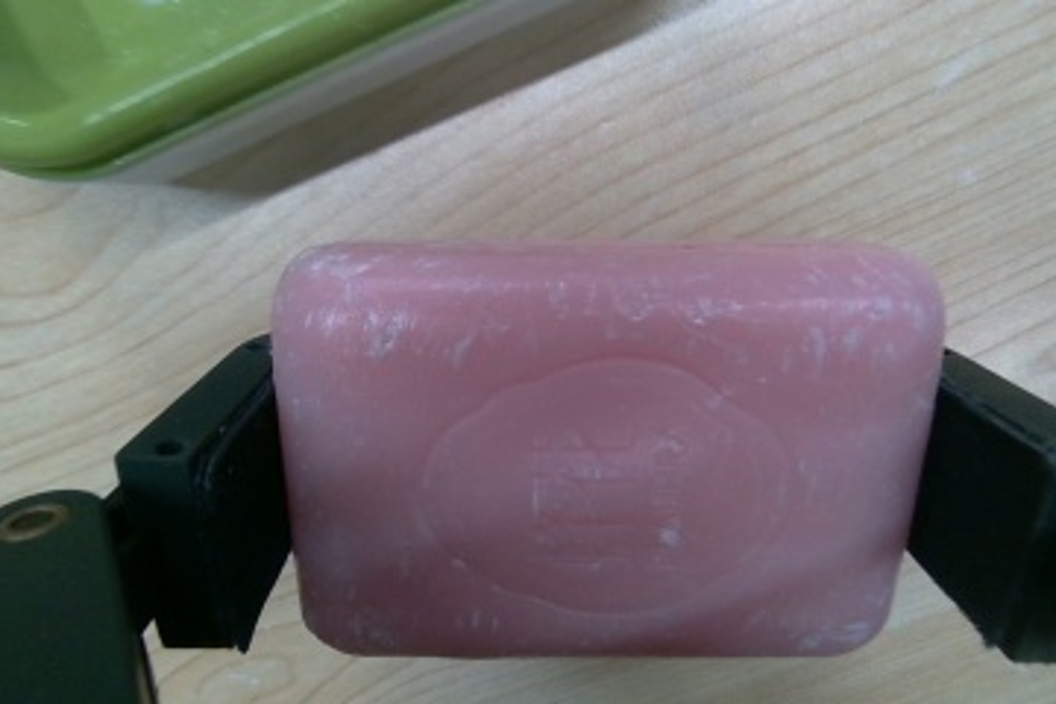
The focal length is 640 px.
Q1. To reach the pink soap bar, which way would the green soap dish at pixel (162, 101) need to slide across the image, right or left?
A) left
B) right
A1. B)

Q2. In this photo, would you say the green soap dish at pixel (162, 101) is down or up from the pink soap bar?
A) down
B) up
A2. B)

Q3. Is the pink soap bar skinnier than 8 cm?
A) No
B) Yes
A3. B)

